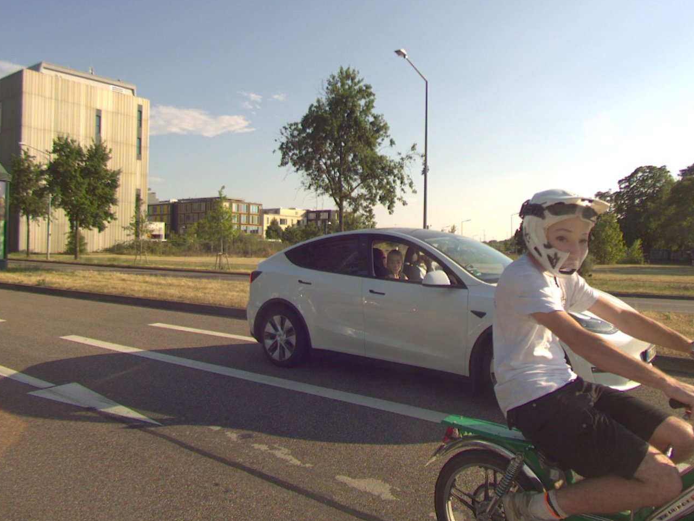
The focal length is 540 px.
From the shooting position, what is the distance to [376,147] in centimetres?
2917

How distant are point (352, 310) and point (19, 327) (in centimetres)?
708

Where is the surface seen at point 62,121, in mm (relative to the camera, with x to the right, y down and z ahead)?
(-38939, -18417, 74261)

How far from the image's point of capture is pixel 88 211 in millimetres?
44029

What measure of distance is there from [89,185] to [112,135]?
3742cm

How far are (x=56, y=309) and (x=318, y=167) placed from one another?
794 inches

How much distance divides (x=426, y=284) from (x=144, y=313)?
811 centimetres

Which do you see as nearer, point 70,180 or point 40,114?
point 70,180

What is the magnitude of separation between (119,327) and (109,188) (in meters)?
43.3

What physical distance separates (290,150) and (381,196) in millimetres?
5712

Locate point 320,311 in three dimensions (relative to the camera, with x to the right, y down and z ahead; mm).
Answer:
(-277, 536, 5960)

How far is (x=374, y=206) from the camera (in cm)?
3077

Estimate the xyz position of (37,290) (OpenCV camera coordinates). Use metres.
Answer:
(-9.11, 0.86, 16.23)

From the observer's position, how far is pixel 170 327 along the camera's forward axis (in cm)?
956

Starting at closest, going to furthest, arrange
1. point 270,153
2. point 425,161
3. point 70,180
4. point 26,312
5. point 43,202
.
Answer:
point 26,312
point 425,161
point 270,153
point 70,180
point 43,202

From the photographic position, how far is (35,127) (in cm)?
7170

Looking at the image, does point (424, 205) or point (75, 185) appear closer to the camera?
point (424, 205)

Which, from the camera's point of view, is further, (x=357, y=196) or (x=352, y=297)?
(x=357, y=196)

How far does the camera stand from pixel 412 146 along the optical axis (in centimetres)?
2864

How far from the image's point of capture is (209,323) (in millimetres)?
10032

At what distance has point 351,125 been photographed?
26.3 meters

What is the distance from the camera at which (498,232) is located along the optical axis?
2.25 m

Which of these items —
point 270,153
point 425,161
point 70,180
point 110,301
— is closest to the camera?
point 110,301
